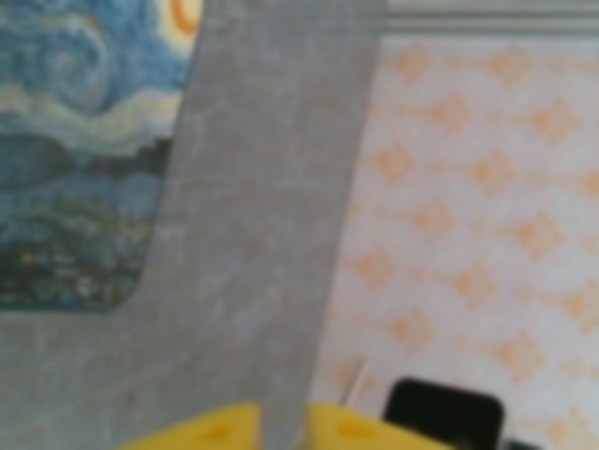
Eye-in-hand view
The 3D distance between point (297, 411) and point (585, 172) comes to 43.5 cm.
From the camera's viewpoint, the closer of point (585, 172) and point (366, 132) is point (585, 172).
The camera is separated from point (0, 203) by 13.4 cm.
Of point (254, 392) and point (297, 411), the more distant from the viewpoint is point (297, 411).
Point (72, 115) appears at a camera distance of 15.2 cm.
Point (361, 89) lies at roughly 65.3 cm from the camera.
